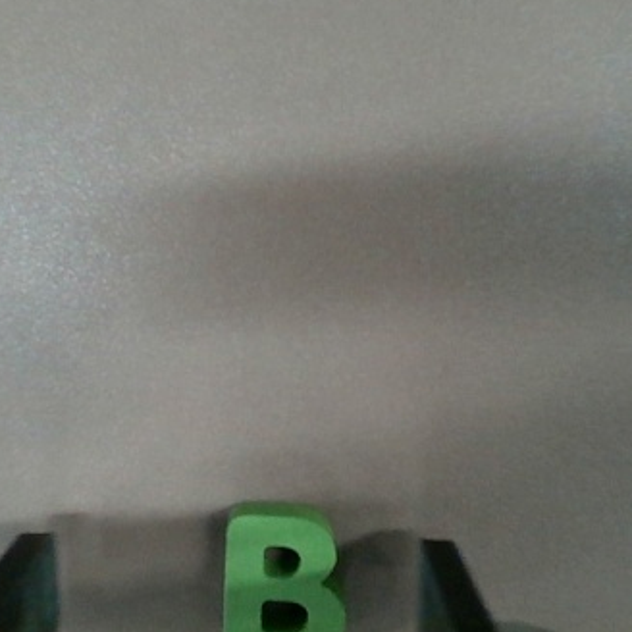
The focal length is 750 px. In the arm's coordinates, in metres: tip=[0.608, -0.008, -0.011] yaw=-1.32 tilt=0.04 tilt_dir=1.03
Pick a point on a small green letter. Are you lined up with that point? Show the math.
Small green letter: pixel (284, 613)
Where the gripper would land: (236, 585)
Offset right in the image ≈ 0.011 m
Offset up in the image ≈ -0.002 m
Image right, in the arm's axes = (cos(yaw), sin(yaw)) = (cos(-1.32), sin(-1.32)) = (0.248, -0.969)
Image up, in the arm's axes = (-sin(yaw), cos(yaw)) = (0.969, 0.248)
Move = offset right × image right + offset up × image up = 0.011 × (0.248, -0.969) + (-0.002) × (0.969, 0.248) = (0.001, -0.011) m
Target = tip + move = (0.608, -0.008) + (0.001, -0.011) = (0.609, -0.019) m
Length of the move = √(0.001² + (-0.011)²) = 0.011 m
Lined up (within 0.02 m)? 0.011 < 0.02, so yes
